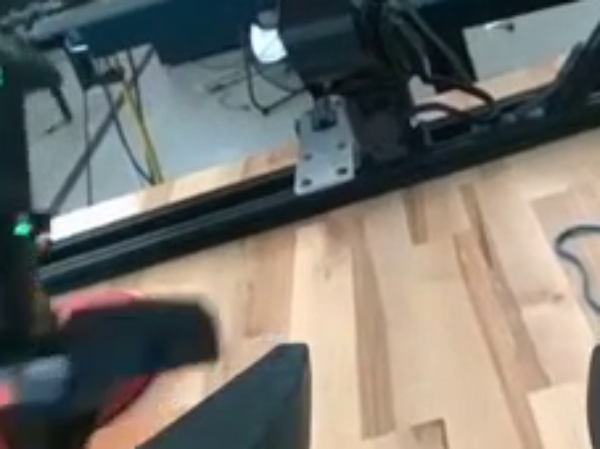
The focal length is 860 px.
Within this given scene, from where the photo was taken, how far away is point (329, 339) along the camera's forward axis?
52.9 centimetres

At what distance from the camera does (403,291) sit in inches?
21.44

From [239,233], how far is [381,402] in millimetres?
276

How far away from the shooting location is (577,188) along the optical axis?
0.580 m

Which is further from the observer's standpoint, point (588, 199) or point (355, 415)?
point (588, 199)

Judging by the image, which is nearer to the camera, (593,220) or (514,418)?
(514,418)

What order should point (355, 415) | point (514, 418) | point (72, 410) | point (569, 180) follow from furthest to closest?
point (569, 180)
point (355, 415)
point (514, 418)
point (72, 410)

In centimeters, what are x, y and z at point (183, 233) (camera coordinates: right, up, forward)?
(-9.2, -0.8, 70.6)

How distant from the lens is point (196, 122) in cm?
383.1

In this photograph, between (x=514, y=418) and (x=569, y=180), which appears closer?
(x=514, y=418)

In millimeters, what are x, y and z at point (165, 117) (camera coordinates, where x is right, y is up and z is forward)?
(-616, 497, 4058)

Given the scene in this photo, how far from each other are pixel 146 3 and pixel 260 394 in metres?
0.977

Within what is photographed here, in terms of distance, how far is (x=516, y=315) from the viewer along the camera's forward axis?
0.480m

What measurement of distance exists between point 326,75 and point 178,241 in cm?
18.8

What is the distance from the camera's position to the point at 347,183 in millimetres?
679

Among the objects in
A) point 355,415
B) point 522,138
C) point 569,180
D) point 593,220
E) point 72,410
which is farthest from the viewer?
point 522,138

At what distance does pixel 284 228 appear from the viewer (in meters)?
0.688

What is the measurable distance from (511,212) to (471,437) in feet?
0.705

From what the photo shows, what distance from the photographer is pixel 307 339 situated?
1.765ft

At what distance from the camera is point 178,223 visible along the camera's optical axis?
74.1 centimetres

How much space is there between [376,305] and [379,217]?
4.57 inches

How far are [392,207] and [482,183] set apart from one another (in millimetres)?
71

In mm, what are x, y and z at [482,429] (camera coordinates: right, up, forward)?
(90, -100, 412)
